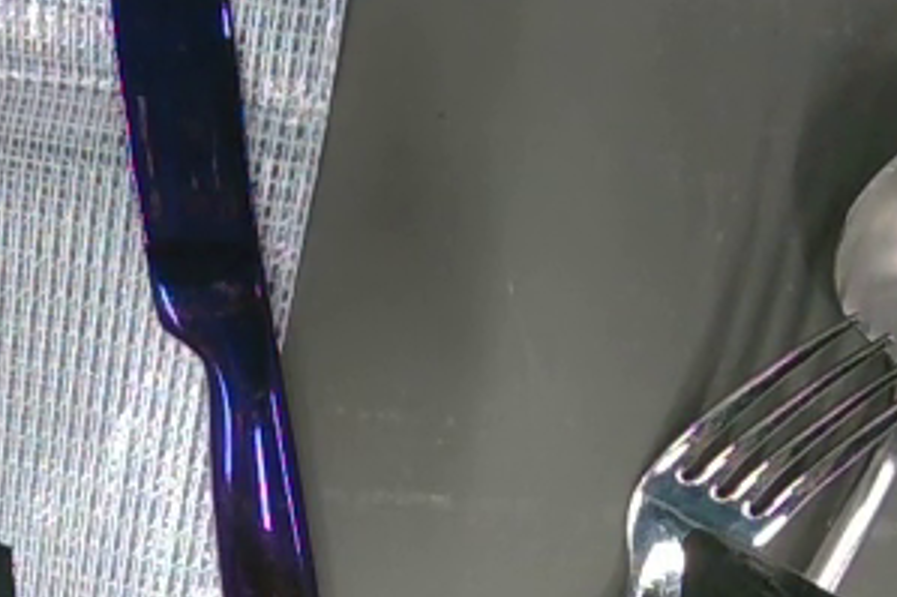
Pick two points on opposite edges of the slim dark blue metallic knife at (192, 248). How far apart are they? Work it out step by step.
Actual span ~ 1.8 cm
Edge pixels: (149, 255), (256, 239)
Span in pixels = sqrt((256 - 149)**2 + (255 - 239)**2) = 108 px
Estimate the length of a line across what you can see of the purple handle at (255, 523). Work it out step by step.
Actual span ~ 1.6 cm
Edge pixels: (218, 531), (304, 514)
Span in pixels = sqrt((304 - 218)**2 + (531 - 514)**2) = 88 px
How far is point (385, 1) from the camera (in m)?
0.18
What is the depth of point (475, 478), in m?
0.21
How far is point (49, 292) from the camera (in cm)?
20.0
